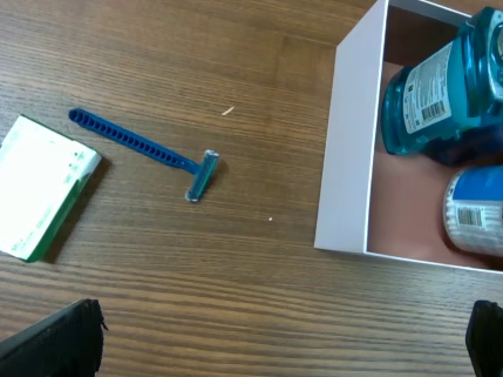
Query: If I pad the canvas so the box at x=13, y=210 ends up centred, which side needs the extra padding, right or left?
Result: left
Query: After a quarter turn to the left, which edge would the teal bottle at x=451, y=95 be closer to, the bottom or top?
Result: top
